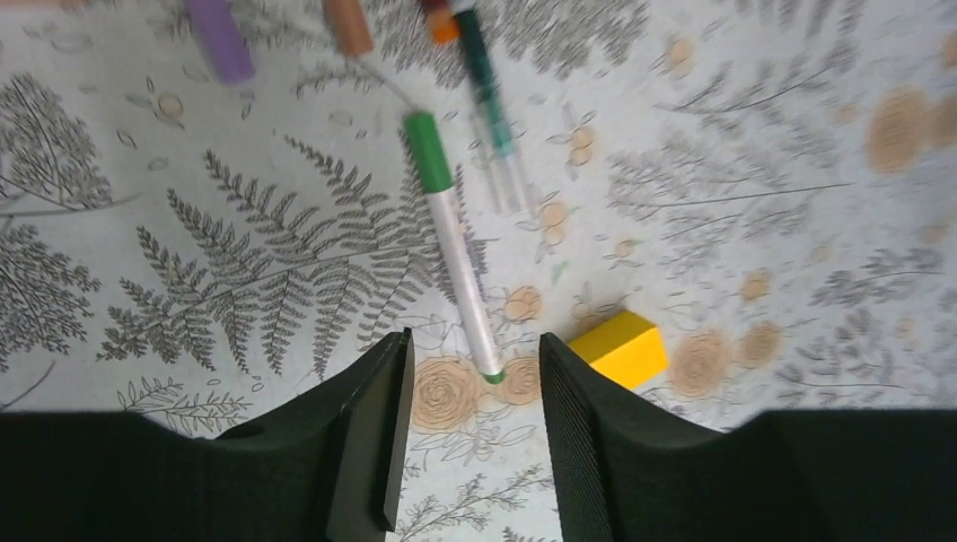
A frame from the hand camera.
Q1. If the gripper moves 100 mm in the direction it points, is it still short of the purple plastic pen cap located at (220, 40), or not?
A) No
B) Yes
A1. A

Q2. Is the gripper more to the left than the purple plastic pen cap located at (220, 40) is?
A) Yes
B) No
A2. B

